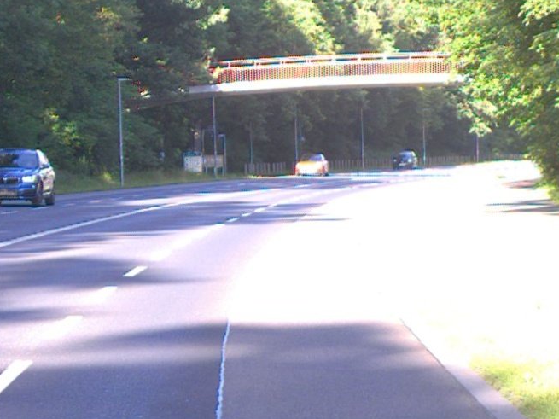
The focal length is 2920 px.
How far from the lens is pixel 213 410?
693 inches

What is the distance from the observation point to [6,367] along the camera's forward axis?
2080cm

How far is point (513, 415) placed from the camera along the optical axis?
17768 mm

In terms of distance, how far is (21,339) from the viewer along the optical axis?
24.0 meters

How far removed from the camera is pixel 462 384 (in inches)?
789

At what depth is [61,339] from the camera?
24.1 m
